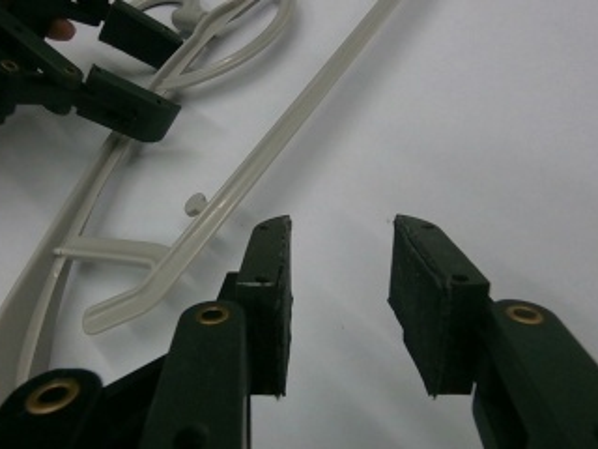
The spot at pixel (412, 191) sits 17 centimetres from the camera.
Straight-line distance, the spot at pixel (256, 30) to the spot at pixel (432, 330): 23 centimetres.
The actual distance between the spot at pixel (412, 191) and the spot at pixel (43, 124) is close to 20 centimetres.
